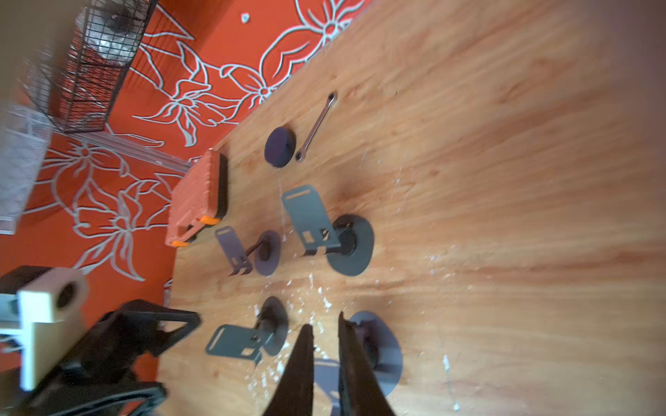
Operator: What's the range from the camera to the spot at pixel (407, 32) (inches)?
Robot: 14.2 inches
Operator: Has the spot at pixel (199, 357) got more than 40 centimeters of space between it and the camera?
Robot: yes
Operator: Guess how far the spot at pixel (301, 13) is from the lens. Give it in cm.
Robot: 47.8 centimeters
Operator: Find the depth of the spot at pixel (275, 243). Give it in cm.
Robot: 45.5 centimeters
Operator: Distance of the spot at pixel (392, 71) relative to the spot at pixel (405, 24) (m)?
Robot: 0.075 meters
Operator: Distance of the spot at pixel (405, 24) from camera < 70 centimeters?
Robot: yes
